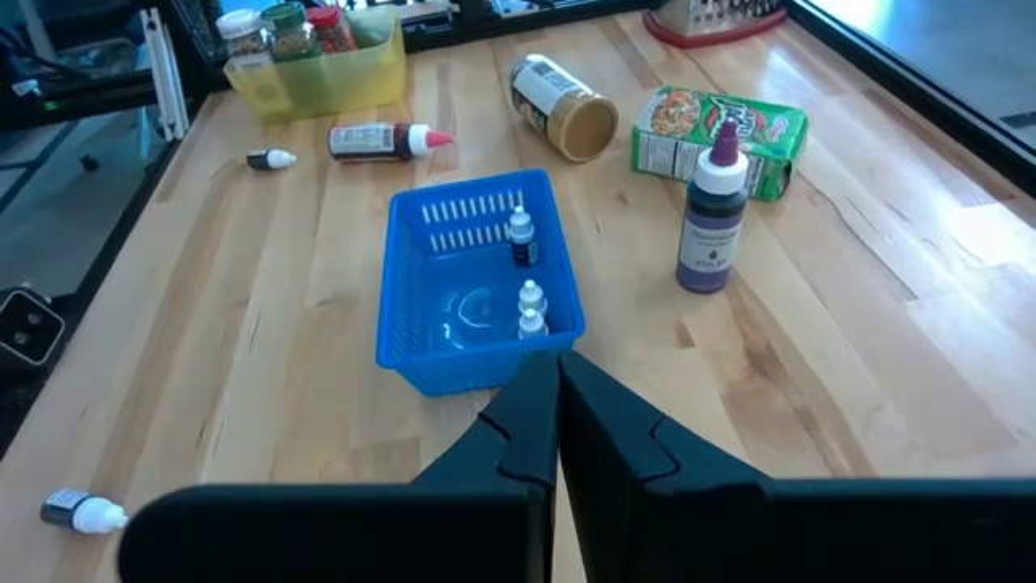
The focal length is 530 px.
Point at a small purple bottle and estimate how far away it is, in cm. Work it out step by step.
Pixel: (717, 195)
Endpoints: (687, 202), (743, 210)
Span in the image = √((743 - 687)² + (210 - 202)²) = 57 px
True span ≈ 3.2 cm
Distance from the camera = focal length × true span / span in the image = 530 × 3.2 / 57 = 29.8 cm
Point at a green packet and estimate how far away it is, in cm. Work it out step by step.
Pixel: (682, 115)
Endpoints: (636, 121), (795, 157)
Span in the image = √((795 - 636)² + (157 - 121)²) = 163 px
True span ≈ 12.3 cm
Distance from the camera = focal length × true span / span in the image = 530 × 12.3 / 163 = 40.0 cm
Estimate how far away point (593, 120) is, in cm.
44.8
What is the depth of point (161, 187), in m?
0.540
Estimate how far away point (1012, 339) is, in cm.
30.1
